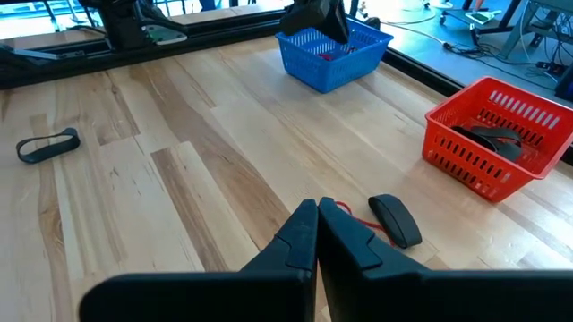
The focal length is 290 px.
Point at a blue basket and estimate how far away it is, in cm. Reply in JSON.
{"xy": [325, 74], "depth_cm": 39.3}
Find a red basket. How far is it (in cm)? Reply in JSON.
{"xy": [490, 104], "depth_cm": 37.2}
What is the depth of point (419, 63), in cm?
46.9
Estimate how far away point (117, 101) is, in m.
0.382
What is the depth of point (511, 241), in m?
0.262
